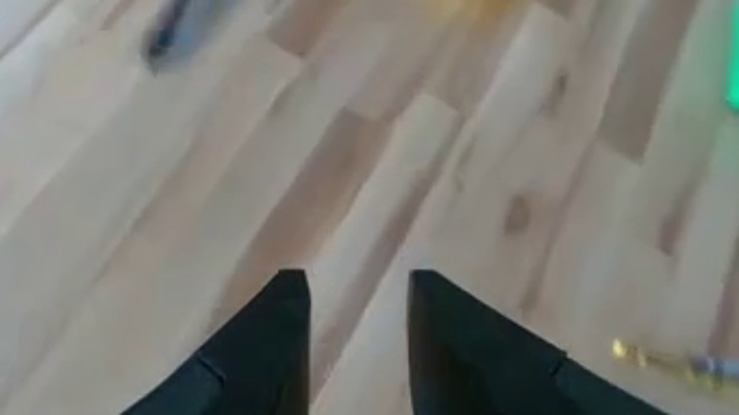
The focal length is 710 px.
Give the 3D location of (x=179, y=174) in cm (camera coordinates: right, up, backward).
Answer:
(-13.1, 2.2, -47.3)

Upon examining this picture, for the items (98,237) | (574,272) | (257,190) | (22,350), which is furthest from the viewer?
(574,272)

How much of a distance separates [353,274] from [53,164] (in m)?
0.215

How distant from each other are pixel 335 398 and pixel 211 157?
0.599ft

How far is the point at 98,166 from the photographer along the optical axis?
0.461 metres

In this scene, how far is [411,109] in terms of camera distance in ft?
1.776

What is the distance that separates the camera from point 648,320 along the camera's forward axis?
0.514 meters

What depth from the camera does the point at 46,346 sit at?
0.407m

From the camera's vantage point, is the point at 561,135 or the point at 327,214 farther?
the point at 561,135

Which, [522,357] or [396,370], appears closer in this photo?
[522,357]

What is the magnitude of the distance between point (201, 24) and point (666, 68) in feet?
1.289

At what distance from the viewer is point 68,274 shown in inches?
16.83

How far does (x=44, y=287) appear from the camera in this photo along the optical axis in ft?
1.378

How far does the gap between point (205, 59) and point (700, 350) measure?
16.13 inches

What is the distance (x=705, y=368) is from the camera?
50.9 cm

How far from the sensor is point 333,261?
1.559ft

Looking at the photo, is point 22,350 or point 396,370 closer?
point 22,350

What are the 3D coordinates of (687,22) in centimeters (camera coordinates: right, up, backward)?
(28.3, 16.6, -65.1)

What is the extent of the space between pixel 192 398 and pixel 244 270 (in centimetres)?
39.8

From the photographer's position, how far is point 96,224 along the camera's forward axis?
0.444 m

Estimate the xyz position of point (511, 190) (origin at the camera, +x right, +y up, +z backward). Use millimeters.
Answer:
(103, 13, -532)

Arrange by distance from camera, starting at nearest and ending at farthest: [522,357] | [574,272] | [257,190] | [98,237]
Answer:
[522,357] → [98,237] → [257,190] → [574,272]

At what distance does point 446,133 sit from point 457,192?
0.049m
